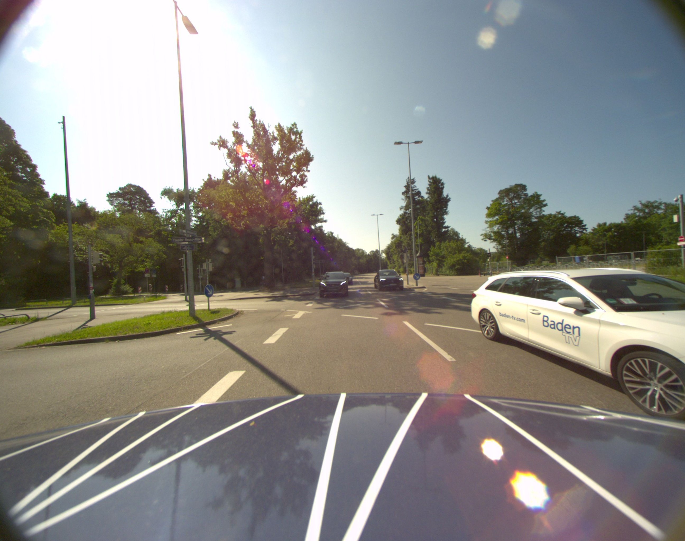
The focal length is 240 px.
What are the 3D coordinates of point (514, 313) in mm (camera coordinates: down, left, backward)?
(692, -2926, -4117)

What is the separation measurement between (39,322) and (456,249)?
5044 cm

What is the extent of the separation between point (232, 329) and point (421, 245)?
208 ft

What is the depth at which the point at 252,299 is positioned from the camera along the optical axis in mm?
17085

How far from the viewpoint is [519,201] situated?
6302cm

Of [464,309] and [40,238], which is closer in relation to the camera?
[464,309]

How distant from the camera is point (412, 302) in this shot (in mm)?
12105

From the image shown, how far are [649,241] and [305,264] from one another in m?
113

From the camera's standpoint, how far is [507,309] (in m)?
4.32

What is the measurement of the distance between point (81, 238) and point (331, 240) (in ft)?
179

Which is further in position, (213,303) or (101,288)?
(101,288)

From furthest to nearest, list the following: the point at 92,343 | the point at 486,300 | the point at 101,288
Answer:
the point at 101,288
the point at 92,343
the point at 486,300

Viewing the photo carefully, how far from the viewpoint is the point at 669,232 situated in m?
56.3

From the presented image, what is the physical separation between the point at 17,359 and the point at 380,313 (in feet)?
32.7

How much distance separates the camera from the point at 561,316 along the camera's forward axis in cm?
339

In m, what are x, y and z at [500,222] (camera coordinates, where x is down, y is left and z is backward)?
(-12.34, -38.08, -58.48)

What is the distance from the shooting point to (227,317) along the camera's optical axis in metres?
9.40

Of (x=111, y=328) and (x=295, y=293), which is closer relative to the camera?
(x=111, y=328)

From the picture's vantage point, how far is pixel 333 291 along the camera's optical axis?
1455cm

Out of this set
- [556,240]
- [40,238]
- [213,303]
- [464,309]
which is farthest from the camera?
[556,240]

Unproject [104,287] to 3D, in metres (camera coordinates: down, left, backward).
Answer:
(2.22, 38.65, -38.89)

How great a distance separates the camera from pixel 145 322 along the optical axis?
9.37 meters

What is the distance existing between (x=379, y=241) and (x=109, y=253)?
4510 cm
